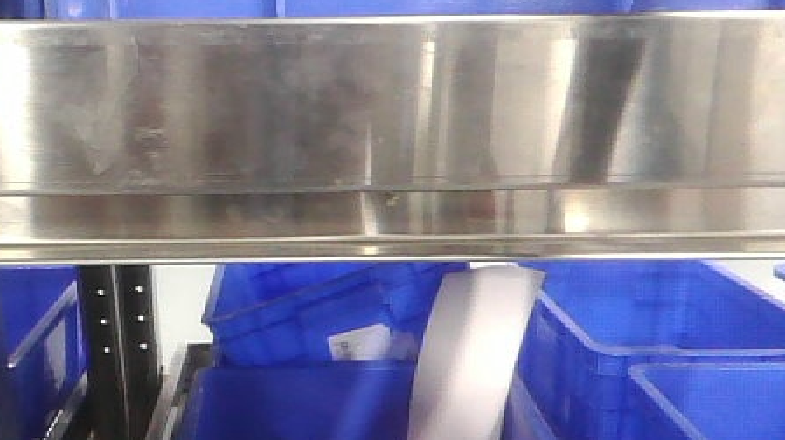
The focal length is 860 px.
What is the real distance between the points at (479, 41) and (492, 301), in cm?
62.6
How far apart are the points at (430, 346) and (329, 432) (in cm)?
15.0
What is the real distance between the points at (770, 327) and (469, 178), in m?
1.03
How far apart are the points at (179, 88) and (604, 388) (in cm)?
86.3
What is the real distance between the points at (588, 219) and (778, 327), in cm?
95.1
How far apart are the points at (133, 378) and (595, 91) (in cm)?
108.1
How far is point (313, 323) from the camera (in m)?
0.98
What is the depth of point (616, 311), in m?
1.44
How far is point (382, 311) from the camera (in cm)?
98.9
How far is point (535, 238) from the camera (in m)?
0.39
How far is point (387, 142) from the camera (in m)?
0.35
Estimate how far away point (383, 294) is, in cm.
97.1
